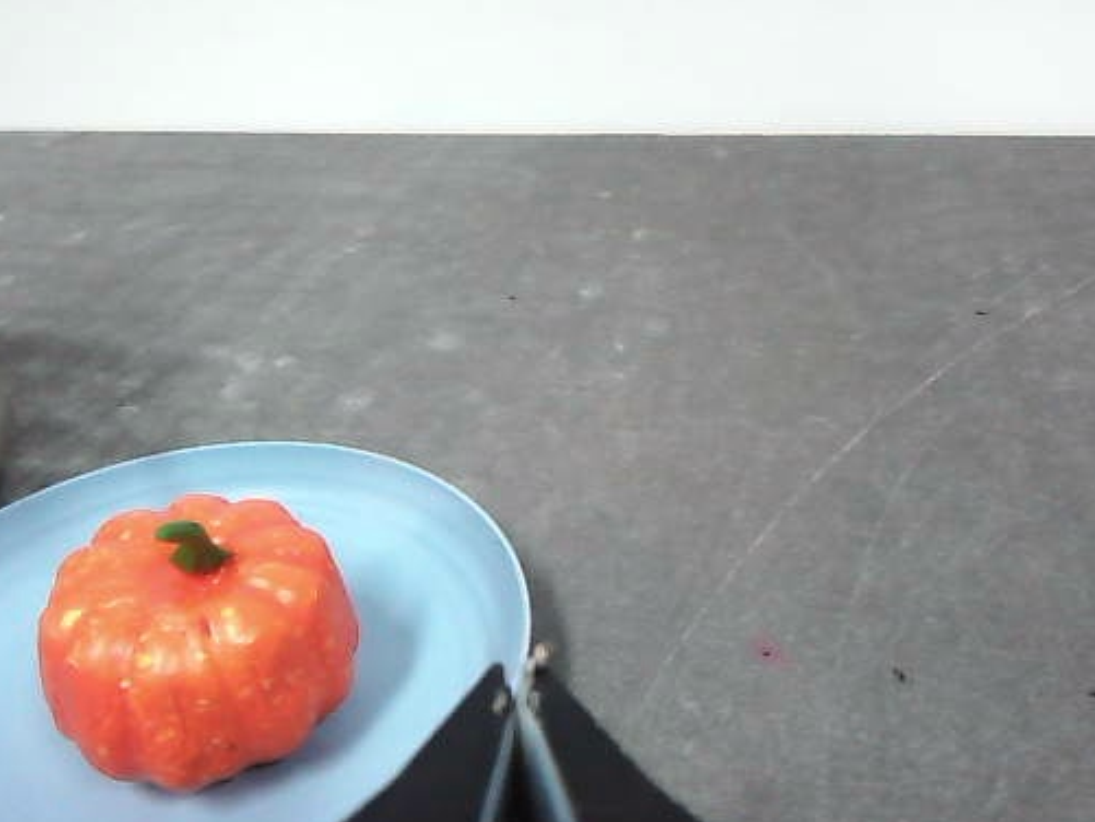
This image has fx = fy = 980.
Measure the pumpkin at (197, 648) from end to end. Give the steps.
Actual size ≈ 7.4 cm
Edge pixels: (147, 510), (241, 767)
Size in pixels = √((241 − 147)² + (767 − 510)²) = 274 px
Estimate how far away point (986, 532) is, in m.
0.34
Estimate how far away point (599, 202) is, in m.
0.61
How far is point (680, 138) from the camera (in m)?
0.71
